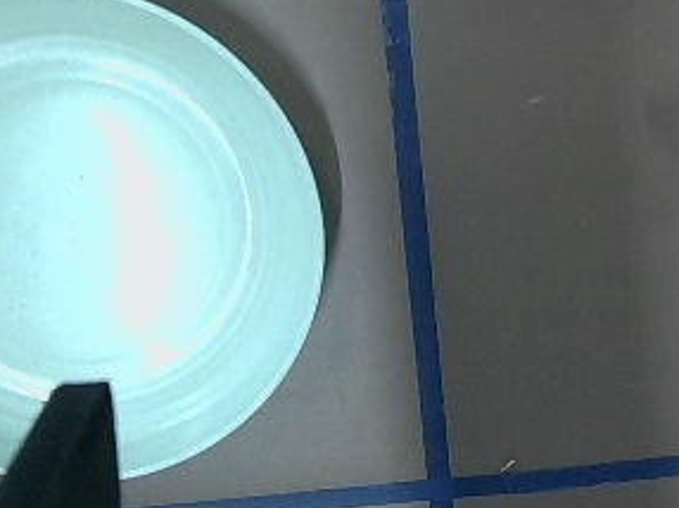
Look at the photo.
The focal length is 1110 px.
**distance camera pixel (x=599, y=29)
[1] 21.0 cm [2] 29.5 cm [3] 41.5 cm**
[3]

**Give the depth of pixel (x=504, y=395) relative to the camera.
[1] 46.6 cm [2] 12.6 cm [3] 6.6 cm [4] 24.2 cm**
[1]

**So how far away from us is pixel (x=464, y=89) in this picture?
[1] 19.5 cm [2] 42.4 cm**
[2]

